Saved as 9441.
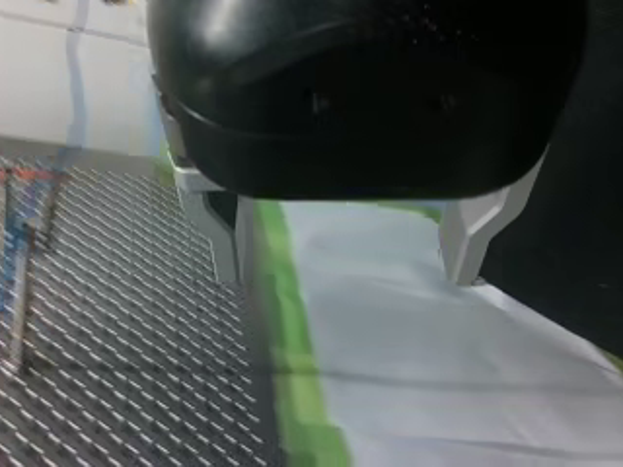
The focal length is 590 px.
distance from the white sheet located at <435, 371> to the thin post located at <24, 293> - 38 cm
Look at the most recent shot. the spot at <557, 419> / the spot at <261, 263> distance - 33 cm
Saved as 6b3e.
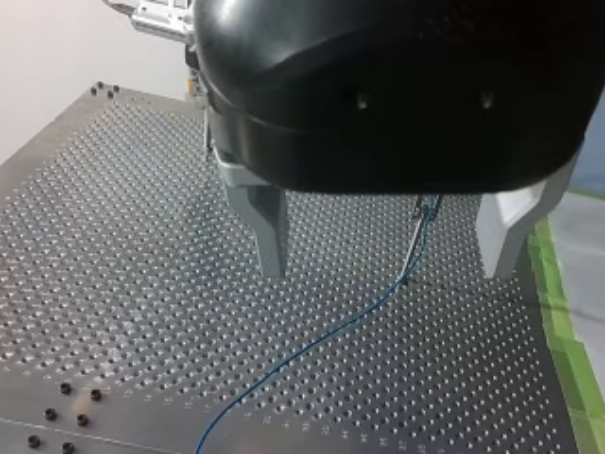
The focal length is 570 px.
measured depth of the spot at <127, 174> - 89 cm
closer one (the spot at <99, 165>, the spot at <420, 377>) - the spot at <420, 377>
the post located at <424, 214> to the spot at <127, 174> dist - 46 cm
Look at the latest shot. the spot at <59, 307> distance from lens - 66 cm
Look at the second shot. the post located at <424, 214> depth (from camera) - 72 cm
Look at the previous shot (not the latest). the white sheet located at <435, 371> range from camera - 58 cm
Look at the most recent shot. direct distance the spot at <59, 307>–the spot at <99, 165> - 30 cm
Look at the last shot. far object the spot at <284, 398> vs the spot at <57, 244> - the spot at <57, 244>
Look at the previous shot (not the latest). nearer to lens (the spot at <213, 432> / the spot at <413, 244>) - the spot at <213, 432>
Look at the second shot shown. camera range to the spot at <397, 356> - 67 cm
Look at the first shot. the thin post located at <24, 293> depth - 40 cm
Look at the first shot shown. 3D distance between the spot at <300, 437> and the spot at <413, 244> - 42 cm
